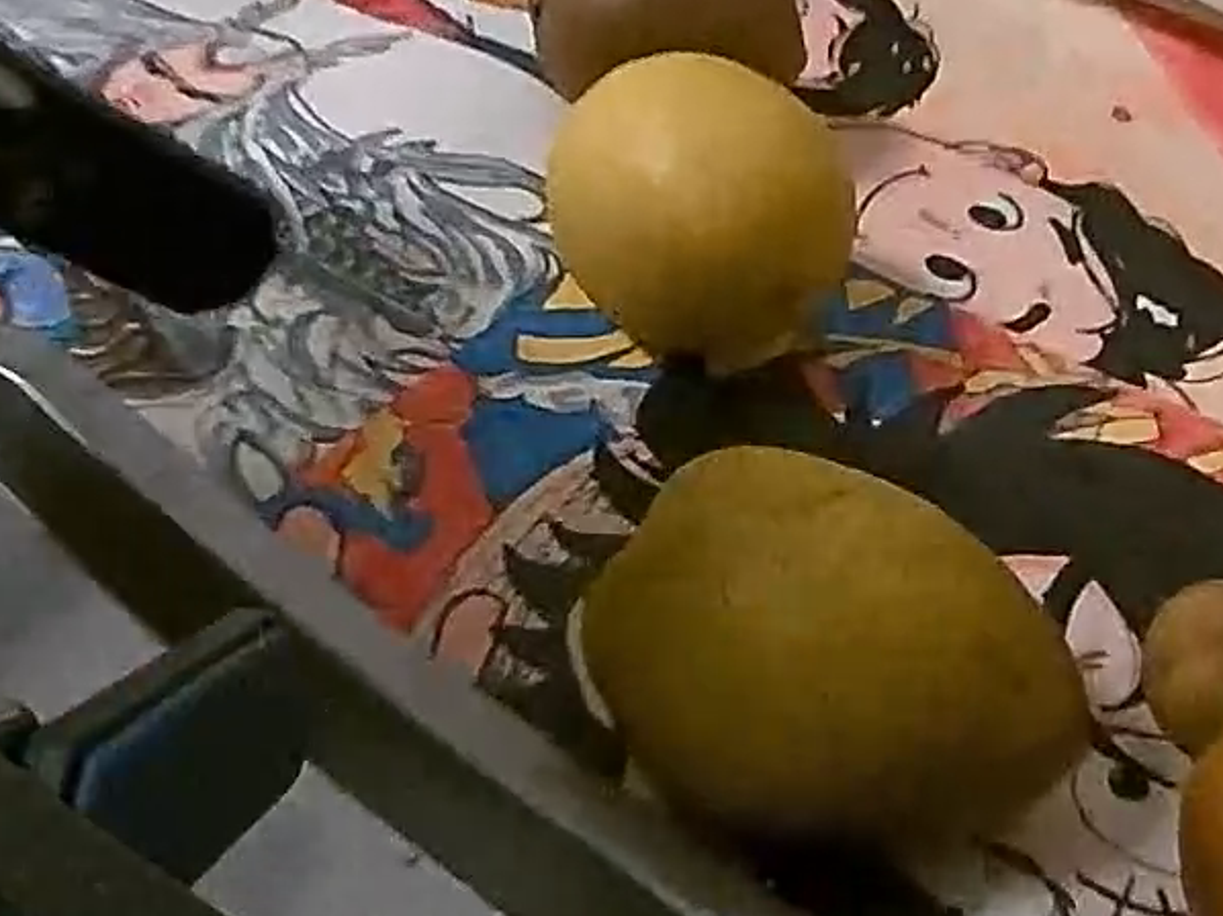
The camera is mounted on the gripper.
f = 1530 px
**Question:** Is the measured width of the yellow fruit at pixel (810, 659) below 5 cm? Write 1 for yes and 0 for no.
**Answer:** 0

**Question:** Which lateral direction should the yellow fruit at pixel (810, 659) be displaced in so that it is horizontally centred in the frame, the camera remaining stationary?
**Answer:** left

